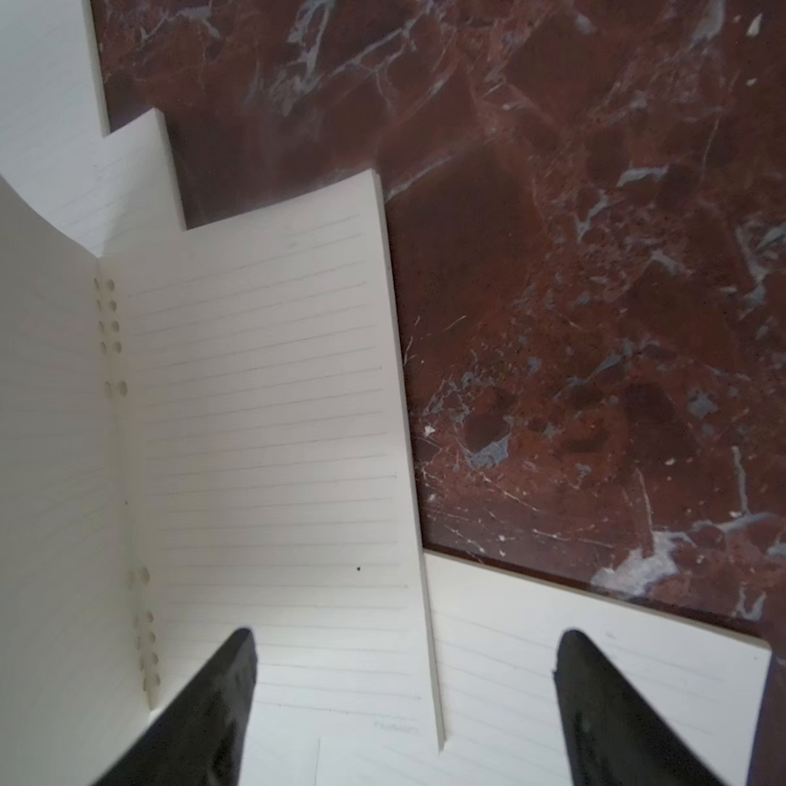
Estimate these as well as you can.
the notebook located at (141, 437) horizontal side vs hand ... left
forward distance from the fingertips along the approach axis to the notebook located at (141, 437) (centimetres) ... 13
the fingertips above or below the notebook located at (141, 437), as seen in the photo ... below
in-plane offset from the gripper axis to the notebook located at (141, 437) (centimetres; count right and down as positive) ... [-14, 3]
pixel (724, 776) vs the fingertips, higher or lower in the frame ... lower
